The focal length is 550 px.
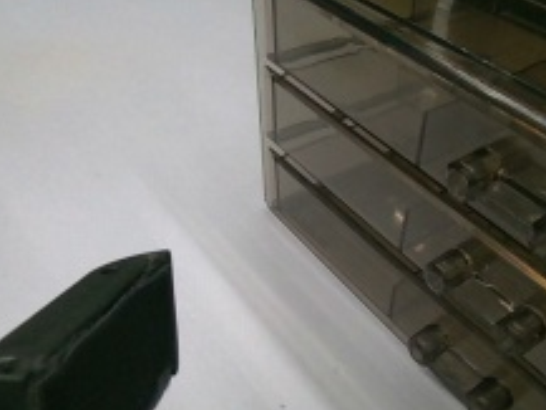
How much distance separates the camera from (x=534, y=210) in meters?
0.115

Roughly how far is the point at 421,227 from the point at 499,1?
13.8cm

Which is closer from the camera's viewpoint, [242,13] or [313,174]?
[313,174]

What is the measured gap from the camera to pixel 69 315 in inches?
2.90

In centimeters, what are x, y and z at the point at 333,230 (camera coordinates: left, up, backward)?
(-2.3, -1.0, -20.5)

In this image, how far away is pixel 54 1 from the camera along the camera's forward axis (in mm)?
430

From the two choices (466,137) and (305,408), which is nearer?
(466,137)

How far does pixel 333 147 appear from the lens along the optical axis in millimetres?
185

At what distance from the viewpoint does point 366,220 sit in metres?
0.183

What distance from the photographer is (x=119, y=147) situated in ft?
0.953

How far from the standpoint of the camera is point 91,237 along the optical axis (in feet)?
0.793

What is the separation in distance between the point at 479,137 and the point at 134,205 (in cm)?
17.0

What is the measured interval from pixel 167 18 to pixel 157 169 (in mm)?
171

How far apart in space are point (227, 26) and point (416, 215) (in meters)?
0.273

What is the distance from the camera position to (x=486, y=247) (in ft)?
0.449

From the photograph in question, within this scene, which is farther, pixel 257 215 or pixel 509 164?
pixel 257 215

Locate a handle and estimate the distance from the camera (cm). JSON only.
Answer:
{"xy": [519, 205], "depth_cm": 11.8}

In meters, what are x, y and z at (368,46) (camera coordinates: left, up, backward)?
(-0.027, 0.044, -0.152)
